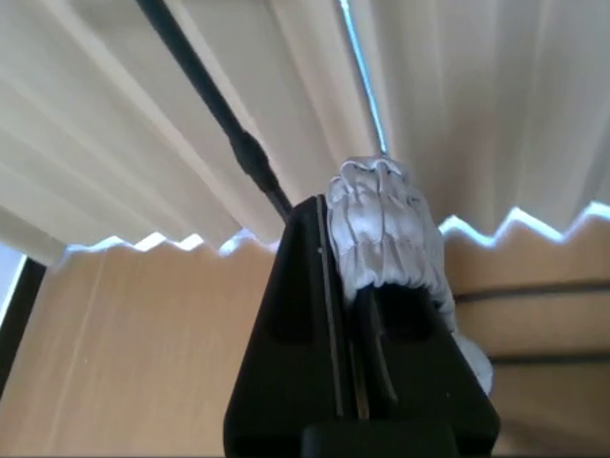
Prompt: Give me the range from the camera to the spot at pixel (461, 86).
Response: In camera coordinates, the spot at pixel (461, 86) has a depth of 0.747 metres.

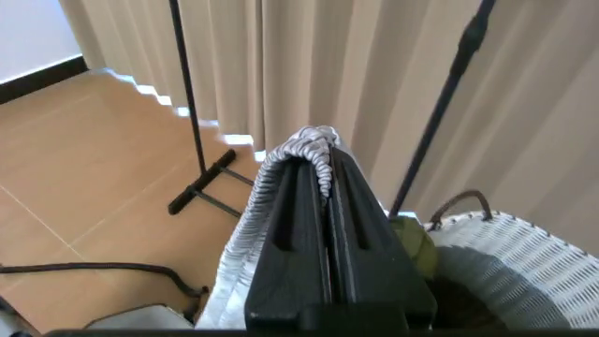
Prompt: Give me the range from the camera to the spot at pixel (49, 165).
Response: In camera coordinates, the spot at pixel (49, 165) has a depth of 1.216 metres.

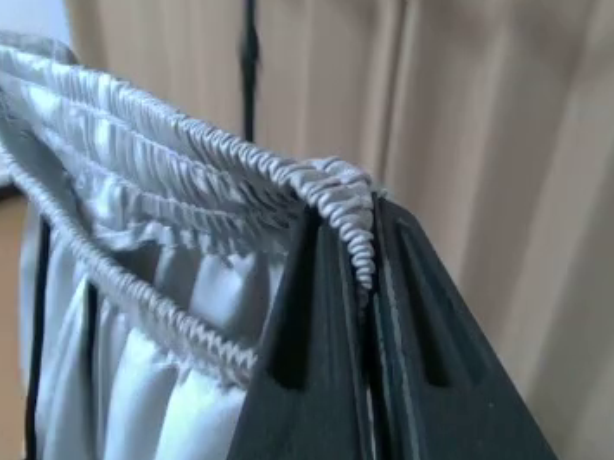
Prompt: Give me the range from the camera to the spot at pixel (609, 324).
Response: In camera coordinates, the spot at pixel (609, 324) has a depth of 0.855 metres.

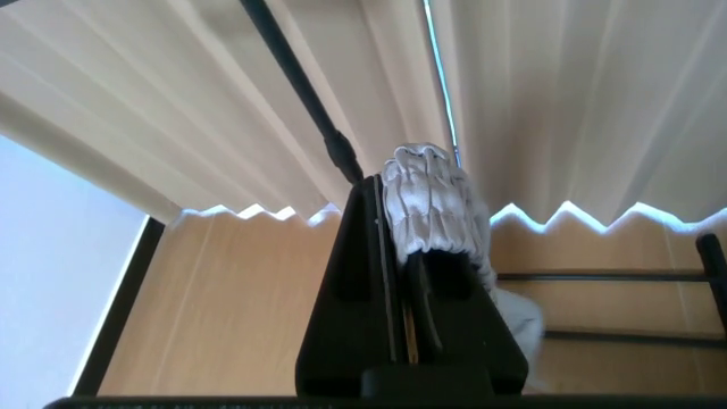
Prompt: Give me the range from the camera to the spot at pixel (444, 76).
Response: In camera coordinates, the spot at pixel (444, 76) has a depth of 0.671 metres.

